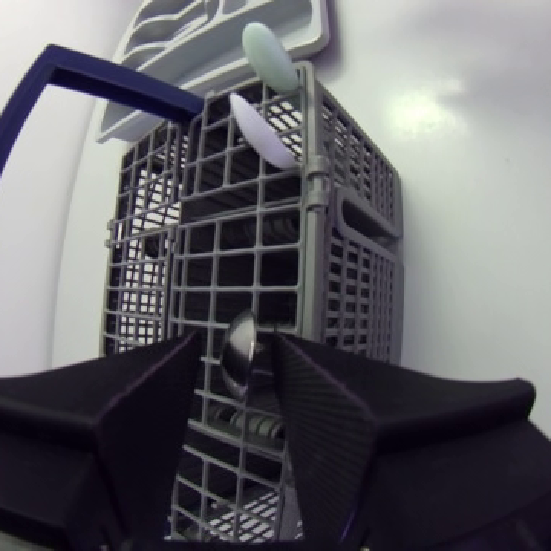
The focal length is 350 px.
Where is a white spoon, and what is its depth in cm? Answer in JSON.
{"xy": [257, 123], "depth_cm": 10.8}
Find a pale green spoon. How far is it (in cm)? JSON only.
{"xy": [273, 54], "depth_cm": 11.8}
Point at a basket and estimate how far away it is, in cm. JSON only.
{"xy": [357, 260], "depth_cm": 14.0}
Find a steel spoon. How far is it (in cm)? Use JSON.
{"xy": [242, 345], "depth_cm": 10.2}
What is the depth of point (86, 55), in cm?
12.2
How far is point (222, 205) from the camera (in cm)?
15.5
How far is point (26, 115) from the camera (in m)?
0.107
